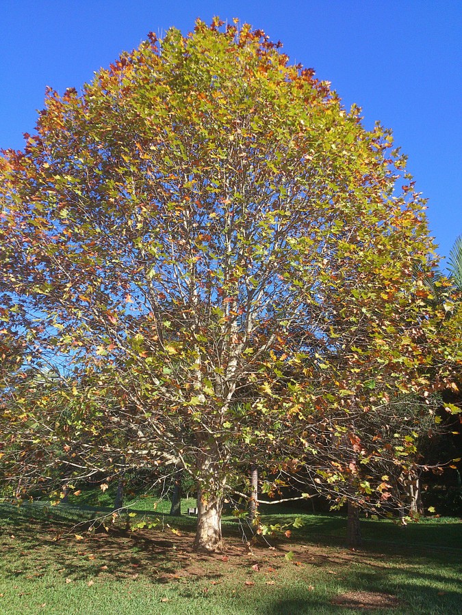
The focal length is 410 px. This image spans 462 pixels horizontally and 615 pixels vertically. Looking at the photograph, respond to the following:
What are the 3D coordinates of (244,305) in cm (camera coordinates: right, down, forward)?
(27, -3, 814)

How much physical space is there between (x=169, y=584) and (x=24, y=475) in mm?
3338

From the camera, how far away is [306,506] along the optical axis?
24.0 m

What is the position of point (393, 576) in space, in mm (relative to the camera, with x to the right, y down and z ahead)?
(2784, 4623, 7035)

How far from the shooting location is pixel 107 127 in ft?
26.5

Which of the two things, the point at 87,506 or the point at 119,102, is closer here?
the point at 119,102

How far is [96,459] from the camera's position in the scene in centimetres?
787

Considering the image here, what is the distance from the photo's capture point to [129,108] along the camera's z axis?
8133 mm

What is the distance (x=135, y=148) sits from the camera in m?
8.38

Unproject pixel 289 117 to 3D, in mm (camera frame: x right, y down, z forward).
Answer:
(1065, -3488, 7500)

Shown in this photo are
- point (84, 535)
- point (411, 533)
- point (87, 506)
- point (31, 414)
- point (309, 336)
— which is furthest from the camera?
point (87, 506)

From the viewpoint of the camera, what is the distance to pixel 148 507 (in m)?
26.6

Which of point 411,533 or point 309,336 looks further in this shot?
point 411,533

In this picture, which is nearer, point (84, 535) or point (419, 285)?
point (419, 285)

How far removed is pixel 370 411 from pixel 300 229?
3.80m

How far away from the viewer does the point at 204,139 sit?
7605 millimetres

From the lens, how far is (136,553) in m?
8.38

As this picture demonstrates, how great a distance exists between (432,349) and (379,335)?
1377 millimetres

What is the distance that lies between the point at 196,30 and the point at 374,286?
20.2 ft

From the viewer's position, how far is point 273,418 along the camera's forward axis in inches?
261

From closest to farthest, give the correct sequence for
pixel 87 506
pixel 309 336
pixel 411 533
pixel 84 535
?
pixel 309 336 → pixel 84 535 → pixel 411 533 → pixel 87 506

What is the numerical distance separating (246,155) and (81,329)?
447 centimetres

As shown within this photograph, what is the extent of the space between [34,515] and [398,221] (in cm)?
1373
